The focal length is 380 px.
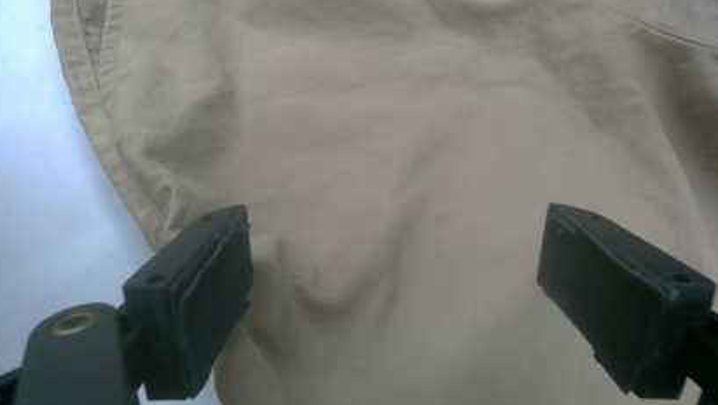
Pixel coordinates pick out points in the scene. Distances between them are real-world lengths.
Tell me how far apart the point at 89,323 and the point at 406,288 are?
0.105 metres

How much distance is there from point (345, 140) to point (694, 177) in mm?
174

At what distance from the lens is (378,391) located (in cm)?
12.6

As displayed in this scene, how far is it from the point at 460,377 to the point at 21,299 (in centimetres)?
15.3

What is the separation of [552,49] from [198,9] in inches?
7.82

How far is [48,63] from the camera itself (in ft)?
0.592

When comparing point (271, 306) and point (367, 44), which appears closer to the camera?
point (271, 306)

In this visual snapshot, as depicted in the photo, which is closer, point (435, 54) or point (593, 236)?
point (593, 236)

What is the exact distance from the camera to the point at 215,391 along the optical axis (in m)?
0.103

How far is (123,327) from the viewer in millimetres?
62

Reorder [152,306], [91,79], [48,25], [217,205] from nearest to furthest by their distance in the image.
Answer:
[152,306], [217,205], [91,79], [48,25]

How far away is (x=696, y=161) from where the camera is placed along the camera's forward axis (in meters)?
0.191

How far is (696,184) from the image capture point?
0.605 ft

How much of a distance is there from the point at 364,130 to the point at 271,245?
0.072m

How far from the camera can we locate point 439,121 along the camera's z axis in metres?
0.187

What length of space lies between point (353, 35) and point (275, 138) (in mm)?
84

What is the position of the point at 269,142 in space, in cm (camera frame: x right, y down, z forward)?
(-4.0, -2.7, 17.1)

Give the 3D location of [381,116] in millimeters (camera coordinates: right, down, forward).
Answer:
(11, -42, 185)

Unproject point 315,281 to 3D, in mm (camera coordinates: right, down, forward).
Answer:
(-16, 30, 143)

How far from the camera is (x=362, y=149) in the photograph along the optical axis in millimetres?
175

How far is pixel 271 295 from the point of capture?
0.131 meters

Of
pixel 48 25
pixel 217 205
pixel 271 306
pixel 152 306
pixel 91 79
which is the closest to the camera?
pixel 152 306

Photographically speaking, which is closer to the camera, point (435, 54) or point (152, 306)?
point (152, 306)
